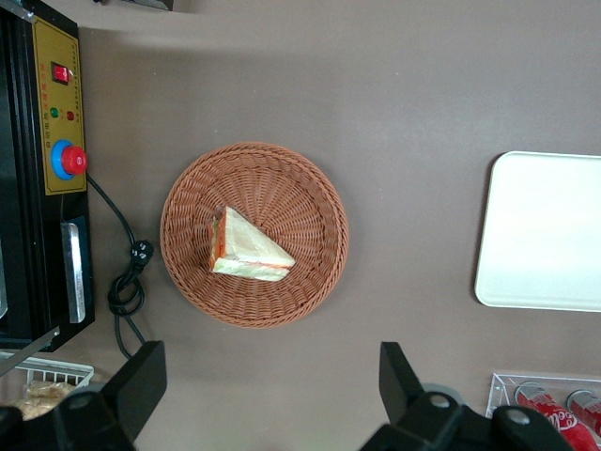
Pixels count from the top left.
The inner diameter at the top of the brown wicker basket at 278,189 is 273mm.
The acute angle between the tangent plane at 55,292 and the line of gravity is 11 deg.
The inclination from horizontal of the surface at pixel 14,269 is 8 deg.
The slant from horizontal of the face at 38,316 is 32 deg.
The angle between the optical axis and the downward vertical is 10 deg.
